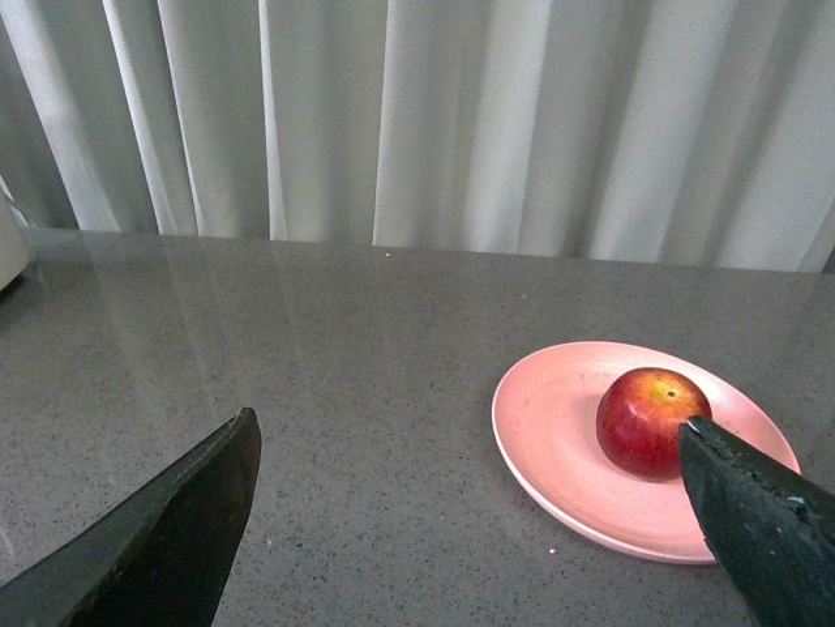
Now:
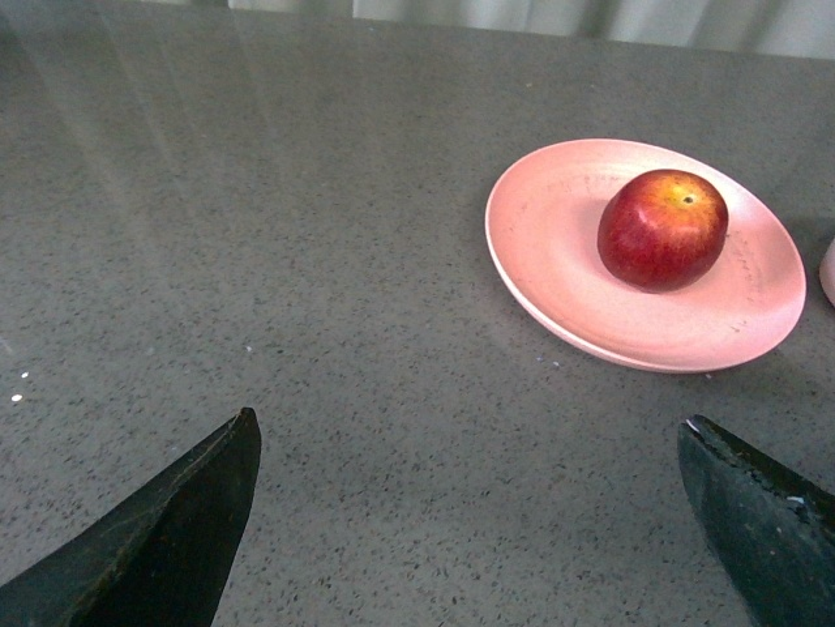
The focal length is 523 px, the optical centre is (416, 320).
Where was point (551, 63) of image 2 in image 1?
[542, 278]
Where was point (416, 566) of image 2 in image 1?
out of view
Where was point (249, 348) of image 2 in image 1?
[270, 541]
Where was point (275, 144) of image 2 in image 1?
[303, 349]
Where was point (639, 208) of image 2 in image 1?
[629, 402]
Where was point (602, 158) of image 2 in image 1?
[593, 358]
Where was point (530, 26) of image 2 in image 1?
[521, 249]
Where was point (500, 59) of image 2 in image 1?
[498, 276]
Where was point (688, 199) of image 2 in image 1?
[671, 393]
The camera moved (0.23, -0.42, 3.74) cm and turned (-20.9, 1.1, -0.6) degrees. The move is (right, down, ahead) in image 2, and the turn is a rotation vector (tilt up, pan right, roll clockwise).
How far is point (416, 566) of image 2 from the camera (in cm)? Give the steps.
In image 1: out of view, so can't triangulate
Depth: about 25.3 cm
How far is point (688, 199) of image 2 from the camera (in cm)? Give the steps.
In image 1: (671, 393)
Lens distortion: small
Corrected for the turn = (671, 393) rotated by (20.9, -1.1, 0.6) degrees = (663, 203)
Shift in x = 663 - 688 = -25 px
Pixels from centre = 663 - 416 = 247 px
Depth = (focal length * move right - pixels from centre * move ahead) / shift = (523 * 0.23 - 247 * 3.74) / (-25) = (120.29 - 923.78) / (-25) = -803.49 / (-25) = 32.1 cm
